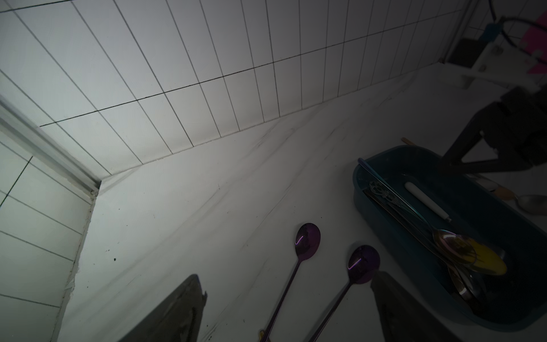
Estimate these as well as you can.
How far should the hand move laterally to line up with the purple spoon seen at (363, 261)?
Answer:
11.6 cm right
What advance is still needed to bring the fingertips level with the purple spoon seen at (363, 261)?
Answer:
about 12.5 cm
